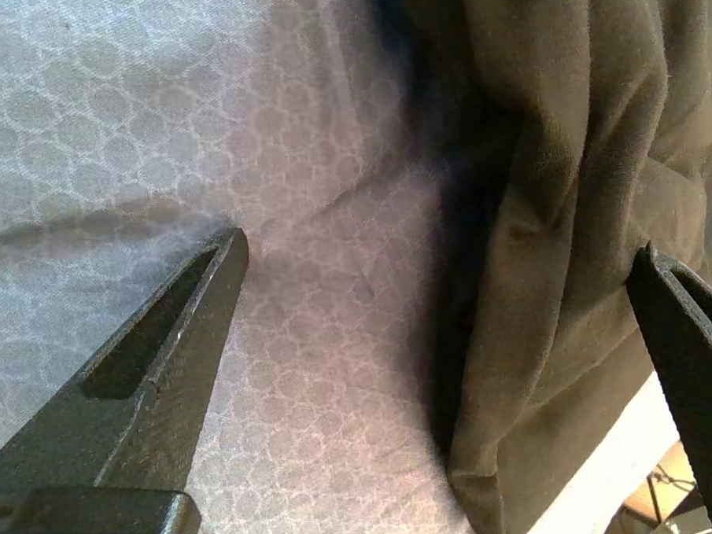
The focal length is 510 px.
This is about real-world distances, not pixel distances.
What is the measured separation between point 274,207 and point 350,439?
0.221ft

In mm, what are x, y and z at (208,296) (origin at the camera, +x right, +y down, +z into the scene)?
(-27, 5, 97)

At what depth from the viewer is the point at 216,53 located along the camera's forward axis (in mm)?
111

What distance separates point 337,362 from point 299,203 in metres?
0.043

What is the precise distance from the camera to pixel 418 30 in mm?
139

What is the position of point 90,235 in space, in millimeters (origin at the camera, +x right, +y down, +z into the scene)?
(-50, -6, 100)

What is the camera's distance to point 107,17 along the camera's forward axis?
3.91 inches

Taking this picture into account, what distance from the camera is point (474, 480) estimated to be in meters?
0.162

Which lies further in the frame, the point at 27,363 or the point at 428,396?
the point at 428,396

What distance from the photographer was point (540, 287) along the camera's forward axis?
12.7cm

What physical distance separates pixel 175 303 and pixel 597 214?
0.099 metres

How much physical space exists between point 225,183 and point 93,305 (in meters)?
0.036

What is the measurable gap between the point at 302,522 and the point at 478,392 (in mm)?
59

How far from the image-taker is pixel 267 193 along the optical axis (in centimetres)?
12.0

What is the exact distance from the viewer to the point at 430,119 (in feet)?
0.479

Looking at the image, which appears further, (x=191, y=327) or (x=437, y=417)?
(x=437, y=417)

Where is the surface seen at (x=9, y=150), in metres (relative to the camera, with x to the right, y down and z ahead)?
(-0.059, -0.020, 0.092)

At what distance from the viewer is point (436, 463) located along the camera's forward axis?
0.539 ft

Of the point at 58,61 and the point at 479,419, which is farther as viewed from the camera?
the point at 479,419

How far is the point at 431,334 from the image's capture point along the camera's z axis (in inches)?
6.14

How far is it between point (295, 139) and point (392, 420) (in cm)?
8.4
